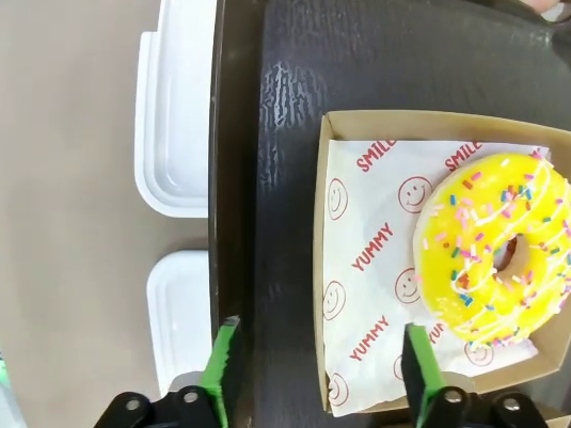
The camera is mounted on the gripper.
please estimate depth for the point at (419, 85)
6.4 inches
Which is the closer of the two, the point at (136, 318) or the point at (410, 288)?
the point at (410, 288)
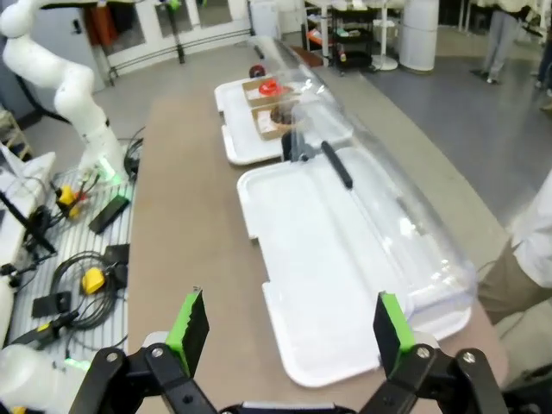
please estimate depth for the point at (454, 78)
107.1 inches
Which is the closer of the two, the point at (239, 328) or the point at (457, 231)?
the point at (239, 328)
